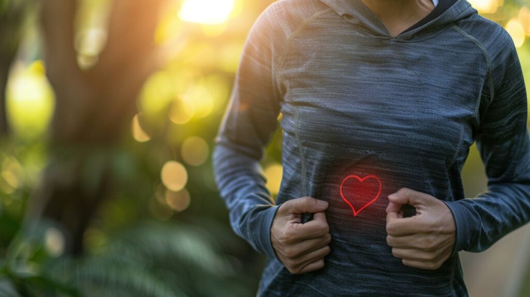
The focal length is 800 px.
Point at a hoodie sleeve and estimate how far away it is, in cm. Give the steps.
Location: (248, 140)
Edges: (246, 240), (265, 11)
Size in the image = √((265 - 246)² + (240 - 11)²) = 230 px
Physical size ≈ 35.0 cm
Depth = focal length × physical size / size in the image = 800 × 35.0 / 230 = 121.7 cm
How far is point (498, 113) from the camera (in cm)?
110.4
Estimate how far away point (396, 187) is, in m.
1.05
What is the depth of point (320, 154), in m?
1.06
